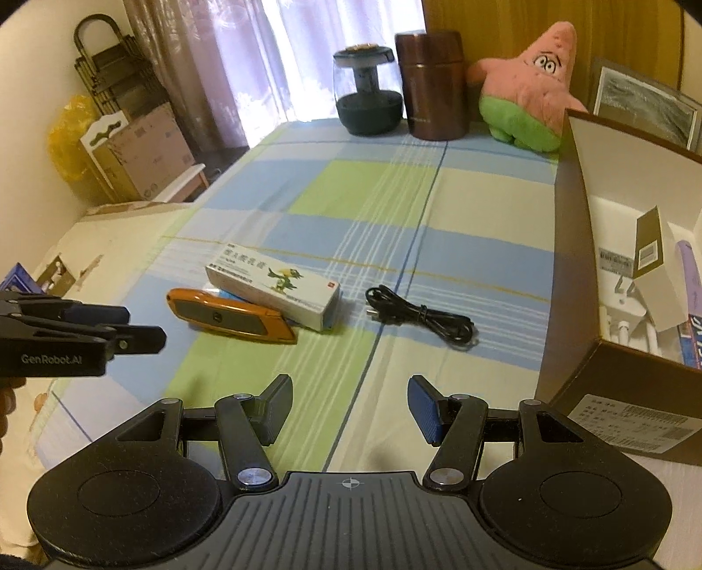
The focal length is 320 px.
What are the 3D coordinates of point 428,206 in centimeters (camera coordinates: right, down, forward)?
(9.6, -11.9, 38.0)

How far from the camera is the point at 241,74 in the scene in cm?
137.2

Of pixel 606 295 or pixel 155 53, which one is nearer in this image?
pixel 606 295

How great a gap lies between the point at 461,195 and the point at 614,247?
20.4 centimetres

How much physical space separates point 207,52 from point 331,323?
1.876m

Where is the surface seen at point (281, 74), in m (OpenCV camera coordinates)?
(-0.337, -1.140, 1.319)

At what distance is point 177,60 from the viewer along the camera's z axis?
4.457 feet

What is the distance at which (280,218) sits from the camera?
41.7 cm

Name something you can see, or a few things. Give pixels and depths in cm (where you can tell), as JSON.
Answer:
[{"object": "dark glass jar", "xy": [369, 92]}, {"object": "coiled black cable", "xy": [421, 318]}, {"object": "brown canister", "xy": [432, 79], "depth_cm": 41.5}, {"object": "pink star-shaped plush toy", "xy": [531, 83], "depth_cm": 34.1}, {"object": "big brown box", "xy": [571, 246]}]

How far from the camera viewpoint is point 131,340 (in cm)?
17.0

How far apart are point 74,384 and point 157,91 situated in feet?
7.164

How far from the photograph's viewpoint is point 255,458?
0.207ft

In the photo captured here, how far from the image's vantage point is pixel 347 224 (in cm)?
38.5

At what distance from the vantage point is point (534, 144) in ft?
1.340

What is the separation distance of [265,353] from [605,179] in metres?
0.460

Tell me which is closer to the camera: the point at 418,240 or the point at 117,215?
the point at 418,240

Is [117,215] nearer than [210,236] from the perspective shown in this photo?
No

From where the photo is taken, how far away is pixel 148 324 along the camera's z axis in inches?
13.33
